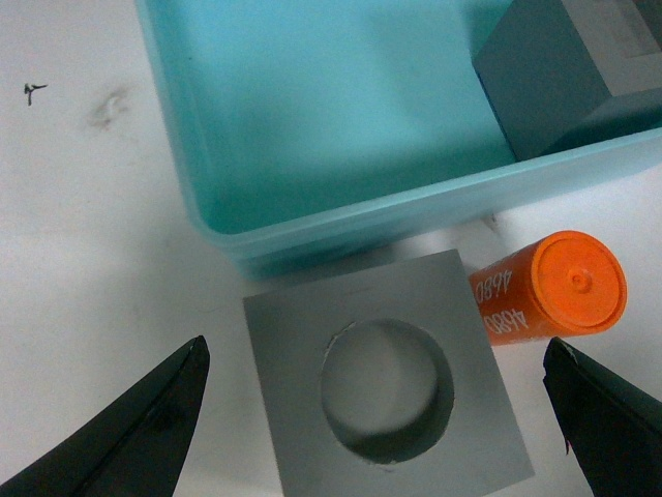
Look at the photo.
[INFO] the cylinder @ (553, 289) distance to camera: 16.9 cm
[INFO] the round-recess cube @ (384, 388) distance from viewpoint: 15.1 cm
[INFO] measured depth of the spot at pixel (412, 151): 26.8 cm
[INFO] dist the cylinder @ (553, 289) to the spot at pixel (35, 210): 26.4 cm
[INFO] the spot at pixel (296, 404) camera depth: 14.3 cm
[INFO] sensor-to-spot at pixel (35, 210) distance: 22.6 cm
[INFO] the spot at pixel (16, 218) depth (from camera): 22.3 cm
